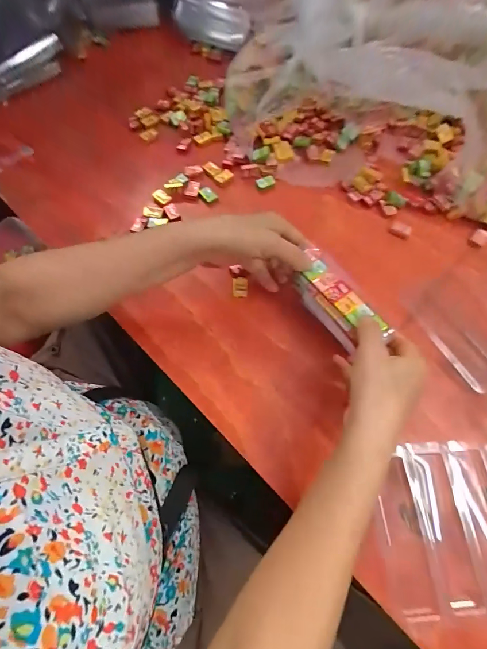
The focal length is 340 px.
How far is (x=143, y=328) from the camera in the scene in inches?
15.47

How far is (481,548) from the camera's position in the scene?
0.995ft

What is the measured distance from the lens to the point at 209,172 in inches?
19.22

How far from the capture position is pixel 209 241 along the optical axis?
327 millimetres

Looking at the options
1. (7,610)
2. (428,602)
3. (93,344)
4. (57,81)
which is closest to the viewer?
(7,610)

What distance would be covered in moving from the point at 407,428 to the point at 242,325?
0.672ft

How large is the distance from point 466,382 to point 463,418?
0.137ft

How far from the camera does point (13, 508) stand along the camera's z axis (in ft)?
0.644

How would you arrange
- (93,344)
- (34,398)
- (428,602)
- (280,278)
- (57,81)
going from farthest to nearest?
(57,81) → (93,344) → (280,278) → (428,602) → (34,398)

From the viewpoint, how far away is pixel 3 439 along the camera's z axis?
0.216 metres

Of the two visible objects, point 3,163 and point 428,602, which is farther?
point 3,163

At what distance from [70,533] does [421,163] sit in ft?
1.831

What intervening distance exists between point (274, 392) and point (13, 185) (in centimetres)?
44.4

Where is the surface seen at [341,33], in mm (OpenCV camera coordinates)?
(128, -377, 441)

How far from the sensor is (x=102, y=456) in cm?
27.1

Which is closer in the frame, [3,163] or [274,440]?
[274,440]

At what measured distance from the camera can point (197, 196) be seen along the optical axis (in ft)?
1.553

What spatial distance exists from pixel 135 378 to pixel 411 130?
1.839 ft

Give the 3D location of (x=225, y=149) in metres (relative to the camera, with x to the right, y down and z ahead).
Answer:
(-0.026, -0.259, 0.502)

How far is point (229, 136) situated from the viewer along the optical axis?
49.8 cm

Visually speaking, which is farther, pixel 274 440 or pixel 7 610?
pixel 274 440

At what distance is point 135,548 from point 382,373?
0.755 ft

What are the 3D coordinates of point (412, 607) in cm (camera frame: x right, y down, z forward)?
(14.3, 24.0, 28.8)
